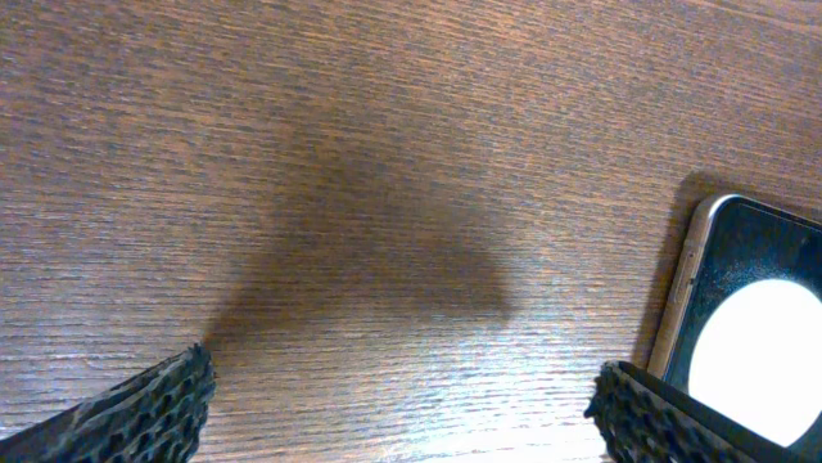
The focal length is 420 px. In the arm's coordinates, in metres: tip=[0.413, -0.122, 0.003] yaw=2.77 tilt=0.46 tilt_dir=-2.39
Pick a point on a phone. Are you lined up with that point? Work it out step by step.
Phone: pixel (737, 346)
Where the gripper would land: (396, 358)
Gap right in the image ≈ 0.108 m
Gap up in the image ≈ -0.003 m
Image right, in the arm's axes = (cos(yaw), sin(yaw)) = (cos(2.77), sin(2.77)) = (-0.932, 0.363)
Image up, in the arm's axes = (-sin(yaw), cos(yaw)) = (-0.363, -0.932)
Move = gap right * image right + gap up * image up = 0.108 * (-0.932, 0.363) + (-0.003) * (-0.363, -0.932) = (-0.100, 0.042) m
Target = tip + move = (0.413, -0.122) + (-0.100, 0.042) = (0.313, -0.080) m
Length of the move = sqrt((-0.100)^2 + 0.042^2) = 0.108 m
Lined up (within 0.02 m)? 0.108 >= 0.02, so no
